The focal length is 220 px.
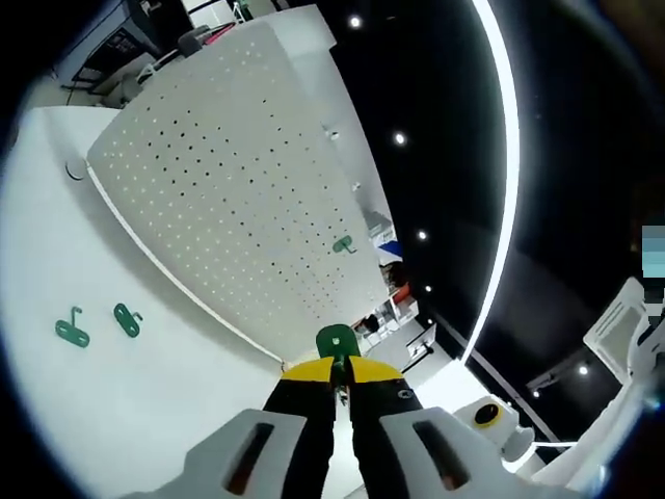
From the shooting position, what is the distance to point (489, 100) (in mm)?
1285

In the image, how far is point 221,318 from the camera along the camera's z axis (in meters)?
0.41

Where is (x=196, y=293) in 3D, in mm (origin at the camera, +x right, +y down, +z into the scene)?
(-273, 75, 359)

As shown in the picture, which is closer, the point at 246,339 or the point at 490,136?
the point at 246,339

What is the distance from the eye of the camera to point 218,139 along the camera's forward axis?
25.6 centimetres

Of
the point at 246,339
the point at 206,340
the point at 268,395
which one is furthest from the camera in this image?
the point at 246,339

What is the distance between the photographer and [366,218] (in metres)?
3.37

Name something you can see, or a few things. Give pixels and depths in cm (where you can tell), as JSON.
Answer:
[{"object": "upright pegboard", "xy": [218, 198], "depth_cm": 30.0}, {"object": "green hook", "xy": [337, 340], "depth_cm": 12.2}, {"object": "white table", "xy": [125, 416]}]

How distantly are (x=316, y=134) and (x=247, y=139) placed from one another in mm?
110

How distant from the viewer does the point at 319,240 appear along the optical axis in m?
0.42

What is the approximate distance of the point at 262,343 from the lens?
0.50 meters

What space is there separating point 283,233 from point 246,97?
0.24 m

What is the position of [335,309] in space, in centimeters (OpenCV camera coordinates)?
(-0.6, 13.8, 54.8)

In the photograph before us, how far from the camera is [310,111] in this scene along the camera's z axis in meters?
0.29

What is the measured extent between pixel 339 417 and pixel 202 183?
31.50 inches

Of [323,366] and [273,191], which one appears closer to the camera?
[323,366]

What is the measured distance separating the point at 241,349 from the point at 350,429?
537mm

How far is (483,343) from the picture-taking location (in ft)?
11.40
